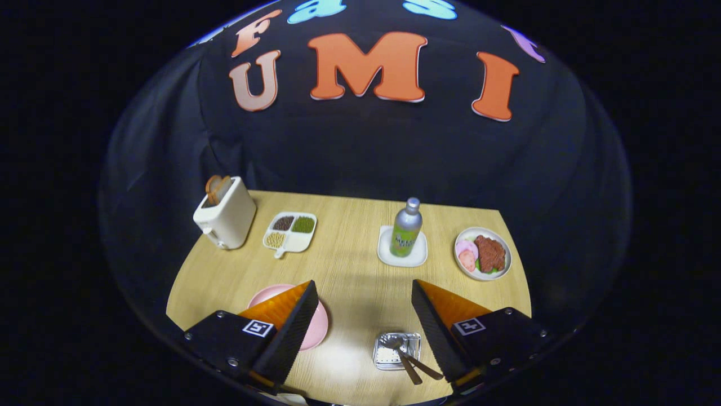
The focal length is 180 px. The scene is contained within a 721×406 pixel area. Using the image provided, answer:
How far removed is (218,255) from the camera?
1.458ft

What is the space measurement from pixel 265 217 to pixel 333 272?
1.129ft

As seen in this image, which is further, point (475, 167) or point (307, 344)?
point (475, 167)

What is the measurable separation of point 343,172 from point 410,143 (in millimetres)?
284

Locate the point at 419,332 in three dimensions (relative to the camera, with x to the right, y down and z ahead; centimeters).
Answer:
(12.0, 30.5, 30.5)

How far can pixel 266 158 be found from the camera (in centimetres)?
71.5

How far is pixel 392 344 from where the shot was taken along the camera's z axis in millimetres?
278

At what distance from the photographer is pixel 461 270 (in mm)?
423

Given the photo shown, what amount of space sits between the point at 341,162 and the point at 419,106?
363 mm

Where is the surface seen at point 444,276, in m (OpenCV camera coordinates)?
(0.205, 0.193, 0.416)

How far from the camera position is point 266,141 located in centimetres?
64.5

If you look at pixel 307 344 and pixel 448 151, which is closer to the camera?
pixel 307 344

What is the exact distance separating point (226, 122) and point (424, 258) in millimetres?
1037

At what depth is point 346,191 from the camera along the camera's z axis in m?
0.772

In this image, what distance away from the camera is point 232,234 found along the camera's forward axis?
43.4cm

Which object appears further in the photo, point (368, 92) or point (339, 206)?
point (339, 206)

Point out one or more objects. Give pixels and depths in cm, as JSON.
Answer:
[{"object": "table", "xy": [349, 247], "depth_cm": 49.8}, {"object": "pink plate", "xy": [320, 327], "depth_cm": 31.4}, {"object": "divided dish", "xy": [290, 230], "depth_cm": 52.1}, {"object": "toaster", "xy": [225, 217], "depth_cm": 40.2}, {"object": "bottle", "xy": [406, 228], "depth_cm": 37.4}, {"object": "food plate", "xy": [482, 254], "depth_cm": 42.6}]

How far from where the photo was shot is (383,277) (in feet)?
1.394
